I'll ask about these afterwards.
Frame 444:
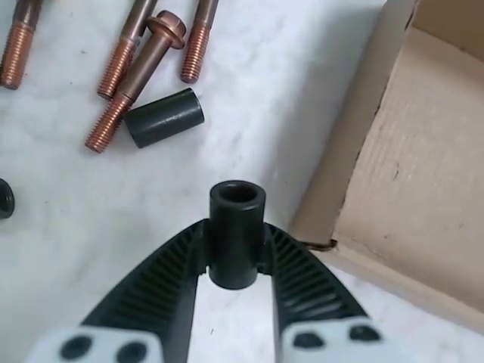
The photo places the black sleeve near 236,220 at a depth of 11 cm.
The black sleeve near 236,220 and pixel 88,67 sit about 12 cm from each other.
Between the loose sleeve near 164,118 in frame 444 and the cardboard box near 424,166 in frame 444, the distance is 14 cm.
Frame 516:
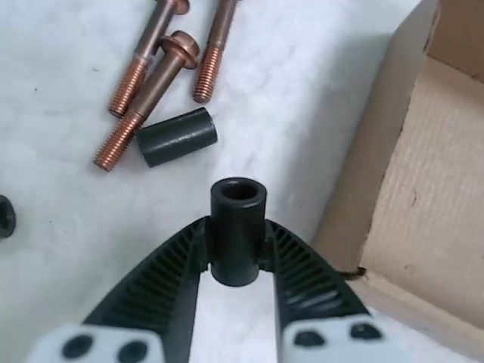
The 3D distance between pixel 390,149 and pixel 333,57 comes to 9 cm.
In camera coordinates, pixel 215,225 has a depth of 12 cm.
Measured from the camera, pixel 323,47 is 20 cm away.
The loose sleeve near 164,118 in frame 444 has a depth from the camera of 16 cm.
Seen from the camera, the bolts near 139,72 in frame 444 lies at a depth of 17 cm.
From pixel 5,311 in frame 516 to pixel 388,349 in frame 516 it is 15 cm.
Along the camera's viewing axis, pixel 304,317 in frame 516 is 8 cm out.
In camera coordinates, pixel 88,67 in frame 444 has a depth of 17 cm.
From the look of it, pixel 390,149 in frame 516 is 14 cm from the camera.
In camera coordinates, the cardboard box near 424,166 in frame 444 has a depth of 19 cm.
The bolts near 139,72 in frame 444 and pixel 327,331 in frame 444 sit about 14 cm from each other.
